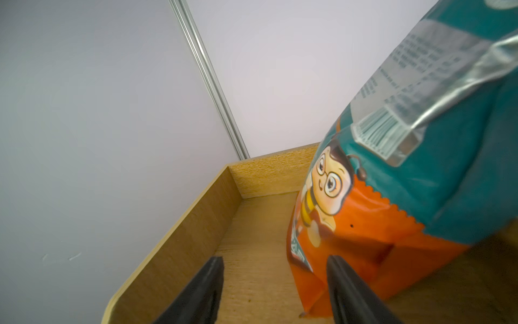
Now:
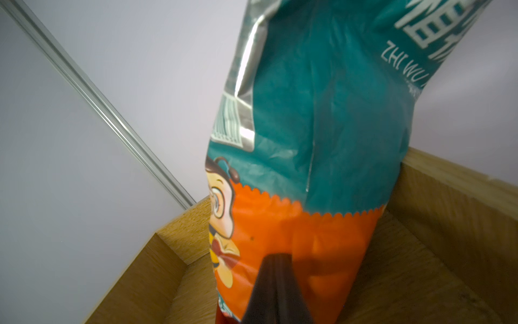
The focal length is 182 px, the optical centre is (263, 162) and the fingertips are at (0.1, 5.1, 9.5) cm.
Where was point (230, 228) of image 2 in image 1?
[336, 209]
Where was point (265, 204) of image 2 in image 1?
[380, 206]
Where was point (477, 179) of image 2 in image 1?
out of view
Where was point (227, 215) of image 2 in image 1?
[339, 199]
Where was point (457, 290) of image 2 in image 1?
[487, 300]
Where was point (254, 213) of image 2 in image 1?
[366, 209]
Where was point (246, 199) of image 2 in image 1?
[362, 195]
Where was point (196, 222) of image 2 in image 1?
[260, 170]
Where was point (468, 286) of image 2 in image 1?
[498, 301]
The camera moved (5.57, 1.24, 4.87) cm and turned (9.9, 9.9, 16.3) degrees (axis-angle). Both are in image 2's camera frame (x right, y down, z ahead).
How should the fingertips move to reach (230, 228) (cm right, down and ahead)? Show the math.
Same point in image 1: (336, 209)
Lens distortion: small
Without the rotation = (336, 209) rotated by (-9.9, -9.9, -16.3) degrees = (319, 222)
Parallax in x = 319 - 230 = 89 px
Pixels from centre = 319 - 263 = 56 px
Depth = (focal length * move right - pixels from centre * move ahead) / parallax = (182 * 5.57 - 56 * 4.87) / 89 = (1013.74 - 272.72) / 89 = 741.02 / 89 = 8.3 cm
Right of the camera: about -1.5 cm
Down from the camera: about 2.8 cm
From the fingertips = (right, down, depth) - fingertips = (-1.5, 2.8, 8.3) - (0.1, 5.1, 9.5) = (-1.6, -2.3, -1.2) cm
Would closing now pinch that exact spot? no
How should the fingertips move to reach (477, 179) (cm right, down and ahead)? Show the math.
Same point in image 1: out of view, so can't triangulate
Depth: about 8.8 cm
Right of the camera = (x - centre x) * depth / focal length = (477 - 263) * 8.8 / 182 = 10.3 cm
Down from the camera = (y - centre y) * depth / focal length = (179 - 162) * 8.8 / 182 = 0.8 cm
From the fingertips = (right, down, depth) - fingertips = (10.3, 0.8, 8.8) - (0.1, 5.1, 9.5) = (10.2, -4.3, -0.7) cm
Would closing now pinch that exact spot? no
